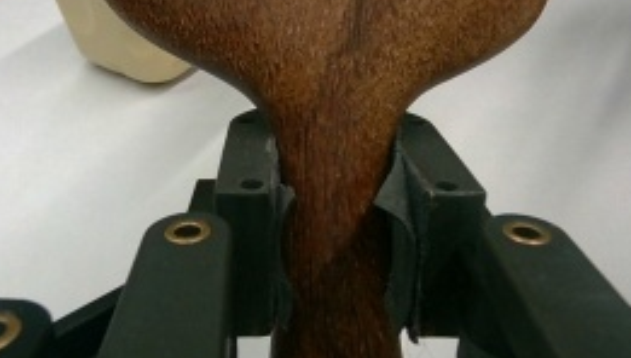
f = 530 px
From the lens, the spot at pixel (73, 68) is about 33 cm away.
Looking through the camera, the spot at pixel (513, 156) is about 26 cm away.
Depth comparison of the spot at pixel (194, 32) and the spot at pixel (175, 143): the farther is the spot at pixel (175, 143).
Of the spot at pixel (375, 318) and the spot at pixel (547, 211), the one nearer the lens is the spot at pixel (375, 318).
The estimated distance from the spot at pixel (194, 32) to the spot at pixel (189, 136) is 19 cm.
The scene depth at the spot at pixel (189, 136) is 28 cm.
The 3D distance between the spot at pixel (375, 318) and the spot at pixel (73, 68) comes to 31 cm.
